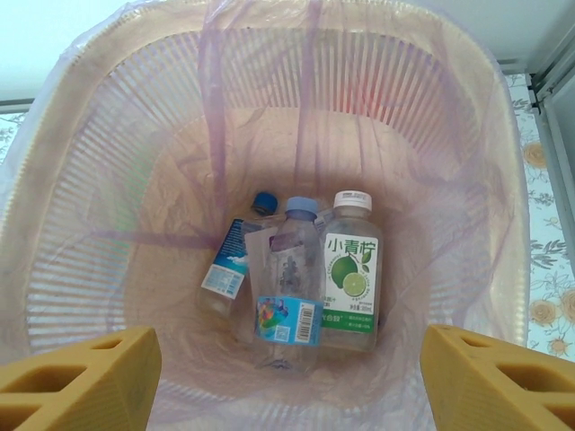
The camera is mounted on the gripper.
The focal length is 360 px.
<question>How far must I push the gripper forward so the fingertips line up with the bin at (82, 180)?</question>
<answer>Approximately 14.5 cm.</answer>
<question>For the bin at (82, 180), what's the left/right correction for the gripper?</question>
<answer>13.4 cm left.</answer>
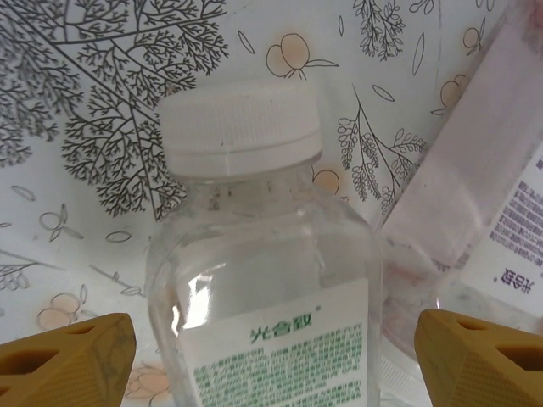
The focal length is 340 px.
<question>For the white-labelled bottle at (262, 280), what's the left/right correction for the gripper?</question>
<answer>0.3 cm left.</answer>
